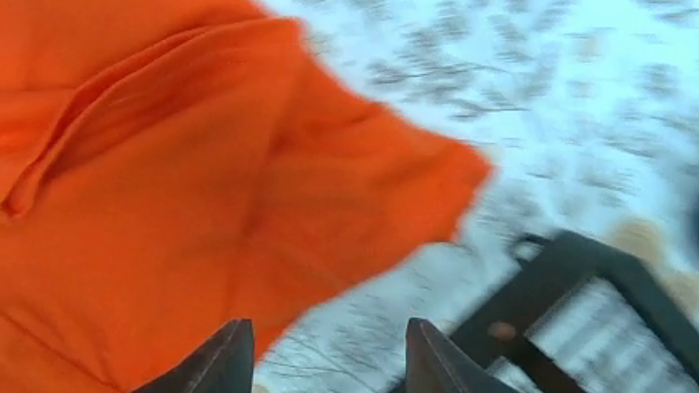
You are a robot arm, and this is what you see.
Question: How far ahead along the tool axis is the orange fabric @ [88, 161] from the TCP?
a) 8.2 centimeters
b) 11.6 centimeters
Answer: b

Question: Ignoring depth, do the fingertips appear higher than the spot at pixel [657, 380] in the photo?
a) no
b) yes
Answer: b

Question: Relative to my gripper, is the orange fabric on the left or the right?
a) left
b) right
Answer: a

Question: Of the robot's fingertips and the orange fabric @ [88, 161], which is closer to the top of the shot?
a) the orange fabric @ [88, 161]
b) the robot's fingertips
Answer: a

